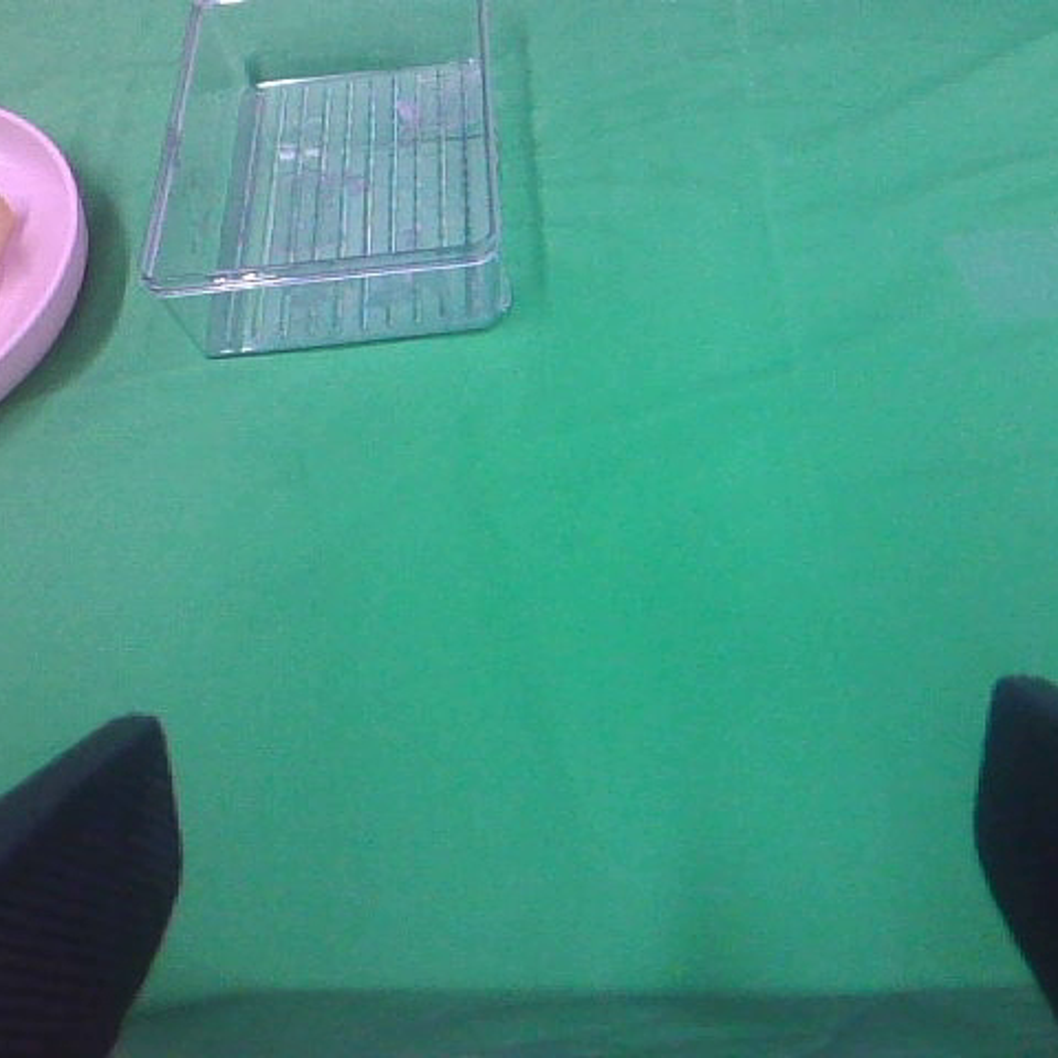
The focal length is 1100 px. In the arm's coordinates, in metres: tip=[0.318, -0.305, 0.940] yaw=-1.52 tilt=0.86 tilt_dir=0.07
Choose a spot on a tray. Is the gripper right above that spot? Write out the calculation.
Tray: pixel (344, 188)
Where the gripper would land: (551, 964)
Gap right in the picture ≈ -0.090 m
Gap up in the picture ≈ 0.319 m
Picture right, in the arm's axes = (cos(yaw), sin(yaw)) = (cos(-1.52), sin(-1.52)) = (0.051, -0.999)
Picture up, in the arm's axes = (-sin(yaw), cos(yaw)) = (0.999, 0.051)
Move = gap right × picture right + gap up × picture up = -0.090 × (0.051, -0.999) + 0.319 × (0.999, 0.051) = (0.314, 0.106) m
Target = tip + move = (0.318, -0.305) + (0.314, 0.106) = (0.632, -0.199) m
Length of the move = √(0.314² + 0.106²) = 0.331 m
Lined up (within 0.02 m)? 0.331 ≥ 0.02, so no
